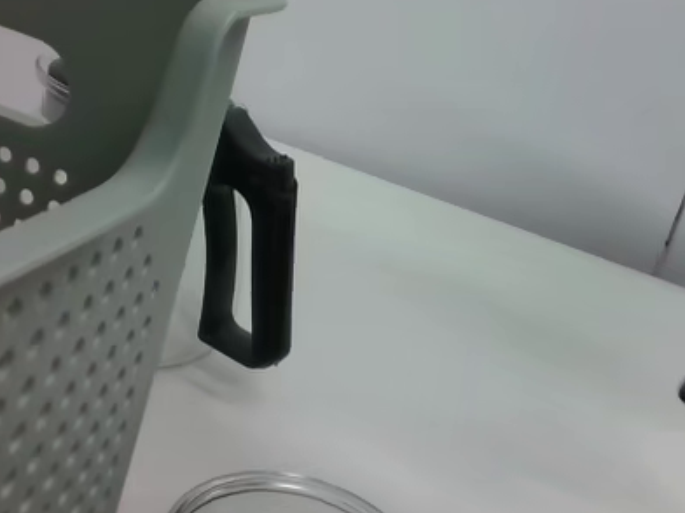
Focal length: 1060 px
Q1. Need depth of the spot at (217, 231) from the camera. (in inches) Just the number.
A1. 18.3

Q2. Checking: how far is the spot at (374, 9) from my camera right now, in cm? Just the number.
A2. 84.9

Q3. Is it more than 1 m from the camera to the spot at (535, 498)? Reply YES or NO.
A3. NO.

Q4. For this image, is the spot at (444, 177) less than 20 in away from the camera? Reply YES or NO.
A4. NO.

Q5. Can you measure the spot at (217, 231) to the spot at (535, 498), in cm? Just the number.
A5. 18.0

